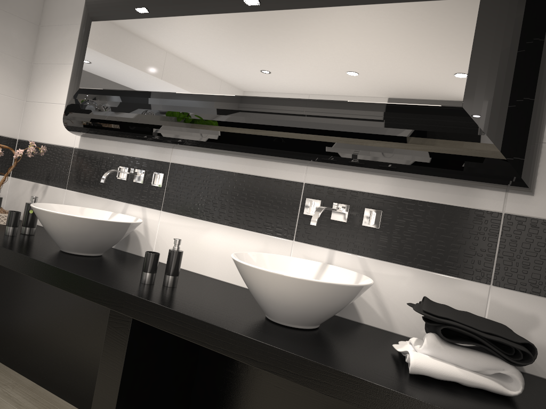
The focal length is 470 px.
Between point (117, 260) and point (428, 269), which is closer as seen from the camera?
point (428, 269)

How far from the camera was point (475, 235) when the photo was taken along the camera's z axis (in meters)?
1.83

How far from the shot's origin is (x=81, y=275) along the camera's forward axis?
1.97 meters

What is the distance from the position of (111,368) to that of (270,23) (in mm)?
1581

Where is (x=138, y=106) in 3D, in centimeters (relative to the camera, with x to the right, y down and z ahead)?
(-71, -43, 249)

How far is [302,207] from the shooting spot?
7.29ft

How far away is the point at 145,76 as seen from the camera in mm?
2467

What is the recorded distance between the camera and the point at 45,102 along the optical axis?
332 centimetres

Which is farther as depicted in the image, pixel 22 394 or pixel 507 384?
pixel 22 394

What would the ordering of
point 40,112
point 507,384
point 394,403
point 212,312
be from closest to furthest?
point 394,403
point 507,384
point 212,312
point 40,112

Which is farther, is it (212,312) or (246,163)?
(246,163)

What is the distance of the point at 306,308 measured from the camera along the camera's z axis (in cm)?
165

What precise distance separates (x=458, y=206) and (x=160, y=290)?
4.11 ft

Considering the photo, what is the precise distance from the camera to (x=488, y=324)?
5.18ft

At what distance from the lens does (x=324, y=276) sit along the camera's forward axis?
2035mm

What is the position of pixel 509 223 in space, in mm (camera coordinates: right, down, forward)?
(890, 130, 1779)

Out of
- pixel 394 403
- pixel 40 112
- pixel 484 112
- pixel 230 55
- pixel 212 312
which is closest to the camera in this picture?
pixel 394 403

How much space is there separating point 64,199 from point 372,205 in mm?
2077

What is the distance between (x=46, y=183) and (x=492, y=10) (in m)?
2.84

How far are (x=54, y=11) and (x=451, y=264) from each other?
3145 mm

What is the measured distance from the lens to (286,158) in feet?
7.15

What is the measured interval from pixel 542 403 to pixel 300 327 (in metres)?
0.78

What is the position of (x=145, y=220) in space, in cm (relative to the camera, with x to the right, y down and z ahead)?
(-73, 18, 271)
